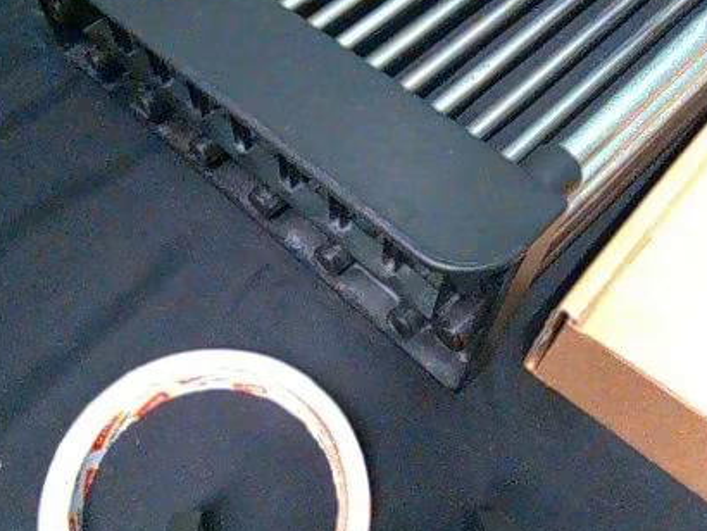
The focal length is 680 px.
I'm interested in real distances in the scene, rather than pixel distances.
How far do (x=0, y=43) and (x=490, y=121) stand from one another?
0.696ft

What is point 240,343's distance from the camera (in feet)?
0.715

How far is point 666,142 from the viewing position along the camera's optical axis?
0.214 m

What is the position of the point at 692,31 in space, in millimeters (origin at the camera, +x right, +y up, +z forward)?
(83, 57, 176)

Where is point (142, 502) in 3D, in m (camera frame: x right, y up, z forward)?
(-0.062, -0.070, 0.191)

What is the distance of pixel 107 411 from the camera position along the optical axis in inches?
7.69

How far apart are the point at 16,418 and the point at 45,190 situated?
0.091 m

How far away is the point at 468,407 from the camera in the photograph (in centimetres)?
20.6

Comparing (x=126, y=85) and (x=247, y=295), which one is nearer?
(x=247, y=295)

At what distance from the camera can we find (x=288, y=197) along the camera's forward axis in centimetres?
22.4

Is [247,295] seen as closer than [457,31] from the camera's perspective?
Yes

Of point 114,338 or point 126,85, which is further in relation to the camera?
point 126,85

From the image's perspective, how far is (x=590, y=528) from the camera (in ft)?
0.615

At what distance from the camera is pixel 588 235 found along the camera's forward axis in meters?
0.235

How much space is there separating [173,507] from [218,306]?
0.222 ft

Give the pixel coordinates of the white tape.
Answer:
(204, 509)

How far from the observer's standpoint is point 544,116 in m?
0.252

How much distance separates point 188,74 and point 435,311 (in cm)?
9.0
